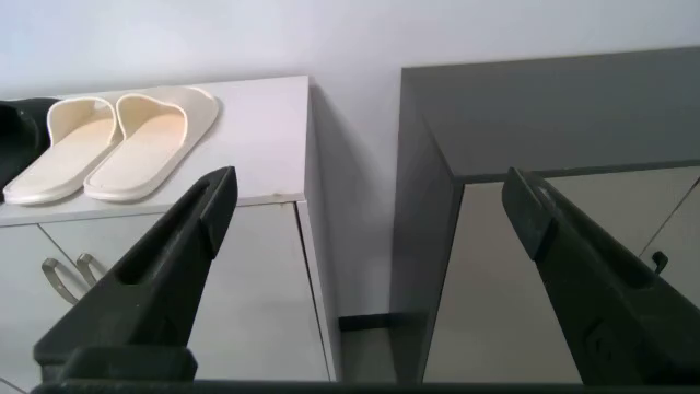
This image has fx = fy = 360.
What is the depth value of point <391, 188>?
28.7 in
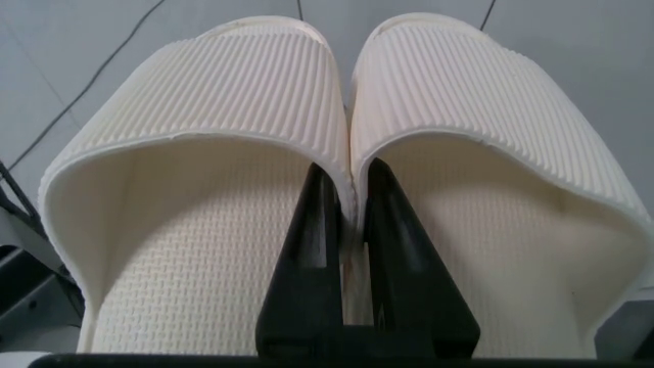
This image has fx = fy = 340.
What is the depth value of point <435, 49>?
5.3 in
